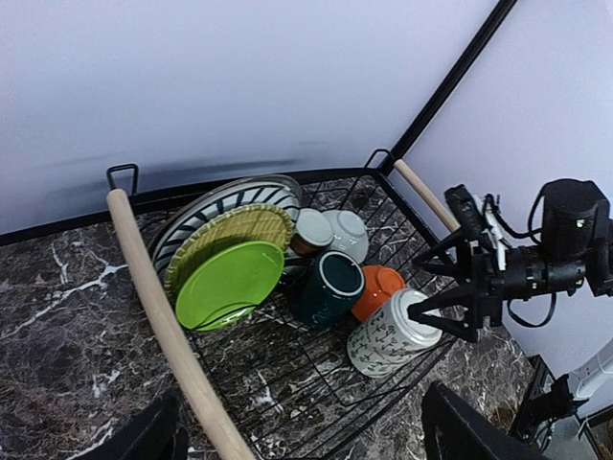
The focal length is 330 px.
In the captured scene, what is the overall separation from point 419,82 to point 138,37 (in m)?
0.645

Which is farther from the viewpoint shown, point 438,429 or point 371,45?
point 371,45

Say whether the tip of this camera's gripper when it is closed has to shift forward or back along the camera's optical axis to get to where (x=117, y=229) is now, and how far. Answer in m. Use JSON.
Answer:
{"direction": "forward", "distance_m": 0.142}

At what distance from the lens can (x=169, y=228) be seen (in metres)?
0.305

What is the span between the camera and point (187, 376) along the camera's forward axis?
0.184 metres

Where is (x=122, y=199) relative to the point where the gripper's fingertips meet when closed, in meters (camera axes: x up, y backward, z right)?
(0.080, -0.155, -0.150)

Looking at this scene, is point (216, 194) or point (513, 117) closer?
point (216, 194)

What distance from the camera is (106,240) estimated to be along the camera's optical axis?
0.426m

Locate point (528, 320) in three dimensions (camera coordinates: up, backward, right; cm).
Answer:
(-24.7, -73.0, 63.3)

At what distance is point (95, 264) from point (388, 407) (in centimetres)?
47.4

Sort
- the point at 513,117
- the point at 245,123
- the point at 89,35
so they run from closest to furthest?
the point at 89,35, the point at 245,123, the point at 513,117

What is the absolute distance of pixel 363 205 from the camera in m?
0.765

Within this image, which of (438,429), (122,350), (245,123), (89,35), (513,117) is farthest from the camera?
(513,117)

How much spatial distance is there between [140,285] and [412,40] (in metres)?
0.652

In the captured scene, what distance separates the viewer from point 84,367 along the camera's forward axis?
30.7 cm

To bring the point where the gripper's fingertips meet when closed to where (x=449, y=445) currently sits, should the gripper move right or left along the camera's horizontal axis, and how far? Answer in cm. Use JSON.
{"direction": "right", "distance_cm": 4.0}

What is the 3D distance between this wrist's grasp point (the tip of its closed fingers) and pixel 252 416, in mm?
327

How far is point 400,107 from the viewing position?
29.95 inches

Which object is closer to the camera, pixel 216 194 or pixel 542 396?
pixel 216 194

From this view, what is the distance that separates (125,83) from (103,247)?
23.0 centimetres

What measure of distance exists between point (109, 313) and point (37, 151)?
228 mm

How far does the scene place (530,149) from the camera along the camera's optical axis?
655 millimetres

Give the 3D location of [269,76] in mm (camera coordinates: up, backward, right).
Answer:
(235, -463, -44)

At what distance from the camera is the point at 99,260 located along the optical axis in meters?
0.401

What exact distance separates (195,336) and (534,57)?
925 millimetres

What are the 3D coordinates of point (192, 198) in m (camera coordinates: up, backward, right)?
(0.056, -0.551, -0.183)

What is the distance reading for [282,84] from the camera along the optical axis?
49.2 cm
